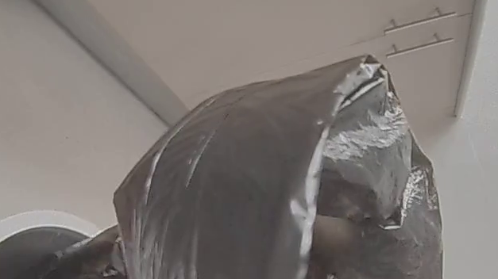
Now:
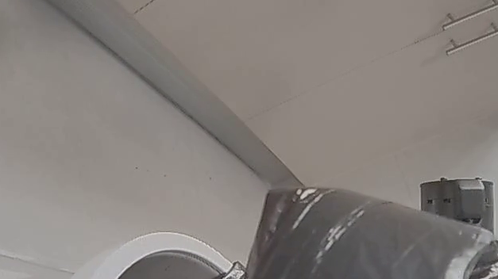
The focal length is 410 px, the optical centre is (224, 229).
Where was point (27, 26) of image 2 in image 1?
out of view
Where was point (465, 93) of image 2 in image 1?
[403, 97]
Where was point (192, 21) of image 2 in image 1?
[136, 0]
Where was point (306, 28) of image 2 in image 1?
[248, 17]
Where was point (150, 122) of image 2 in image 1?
[88, 93]
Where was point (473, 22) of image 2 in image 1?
[416, 30]
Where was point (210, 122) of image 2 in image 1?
[151, 97]
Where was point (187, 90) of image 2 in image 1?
[129, 65]
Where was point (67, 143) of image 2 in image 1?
out of view
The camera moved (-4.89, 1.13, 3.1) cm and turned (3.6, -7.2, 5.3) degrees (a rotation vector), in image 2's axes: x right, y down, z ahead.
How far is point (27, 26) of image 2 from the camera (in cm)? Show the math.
Same point in image 1: out of view, so can't triangulate
Depth: about 54.7 cm
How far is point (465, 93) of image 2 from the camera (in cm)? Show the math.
Same point in image 1: (403, 97)
Lens distortion: too large to triangulate
Depth: about 91.3 cm
